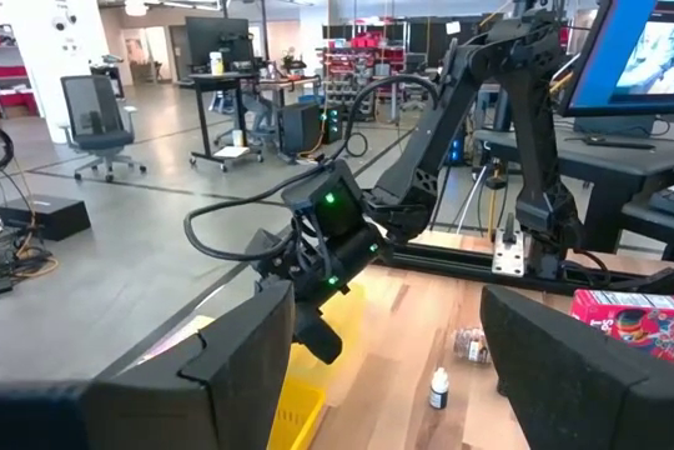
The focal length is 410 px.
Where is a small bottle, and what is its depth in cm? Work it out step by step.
Pixel: (438, 398)
Opposite edges: (437, 407), (441, 367)
Size in pixels = √((441 - 437)² + (407 - 367)²) = 40 px
Physical size ≈ 4.4 cm
Depth = focal length · physical size / size in pixels = 410 · 4.4 / 40 = 45.1 cm
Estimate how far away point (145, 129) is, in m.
5.508
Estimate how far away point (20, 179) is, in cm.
402.6
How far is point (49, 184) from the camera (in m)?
3.830
